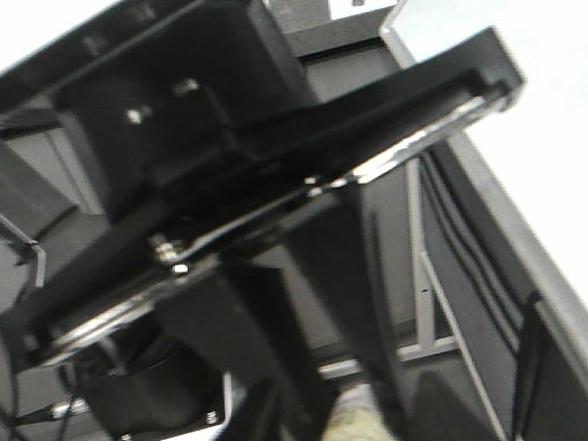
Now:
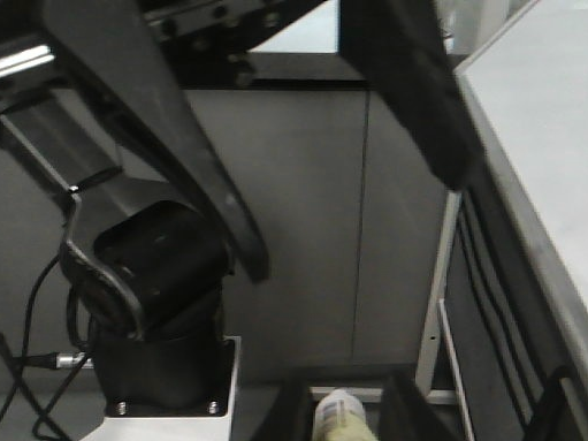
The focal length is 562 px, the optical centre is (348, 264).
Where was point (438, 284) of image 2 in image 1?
[417, 238]
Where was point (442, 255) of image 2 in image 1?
[414, 209]
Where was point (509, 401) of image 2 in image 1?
[498, 335]
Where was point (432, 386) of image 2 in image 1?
[434, 337]
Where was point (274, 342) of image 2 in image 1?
hidden
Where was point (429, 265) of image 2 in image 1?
[405, 222]
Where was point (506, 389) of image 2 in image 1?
[494, 325]
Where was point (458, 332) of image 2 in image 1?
[444, 280]
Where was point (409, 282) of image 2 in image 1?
[389, 243]
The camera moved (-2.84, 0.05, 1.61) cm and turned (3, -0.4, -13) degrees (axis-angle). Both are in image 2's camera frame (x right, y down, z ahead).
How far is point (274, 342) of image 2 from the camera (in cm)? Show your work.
In image 1: hidden, so can't triangulate
Depth by eye ≈ 116.6 cm
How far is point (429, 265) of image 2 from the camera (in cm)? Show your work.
In image 1: (405, 222)
Lens distortion: small
With the camera's turn undone = (405, 222) rotated by (-3, 0.4, 13) degrees = (413, 266)
Parallax in x = 413 − 429 = -16 px
Pixels from centre = 413 − 348 = 65 px
Depth = (focal length × move right − pixels from centre × move ahead) / parallax = (562 × (-2.84) − 65 × 1.61) / (-16) = (-1596.08 − 104.65) / (-16) = -1700.73 / (-16) = 106.3 cm
